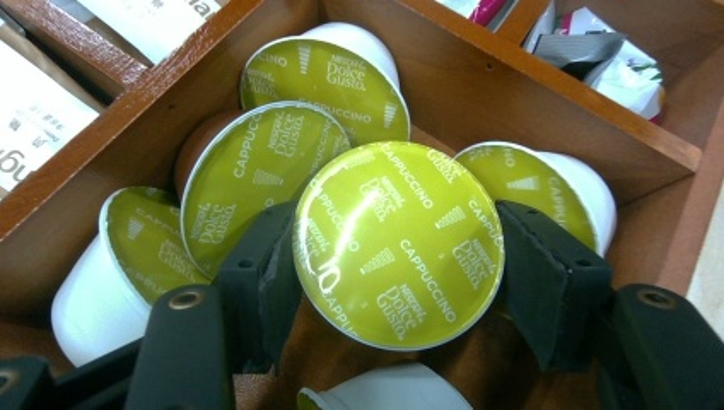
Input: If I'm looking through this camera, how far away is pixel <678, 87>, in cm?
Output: around 12.7 cm
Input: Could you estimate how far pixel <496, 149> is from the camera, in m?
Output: around 0.094 m
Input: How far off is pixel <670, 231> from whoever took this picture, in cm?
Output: around 8.8 cm
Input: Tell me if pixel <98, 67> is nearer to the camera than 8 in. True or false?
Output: true
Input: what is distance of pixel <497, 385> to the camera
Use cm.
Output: around 11.5 cm
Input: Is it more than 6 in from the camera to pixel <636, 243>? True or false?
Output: false
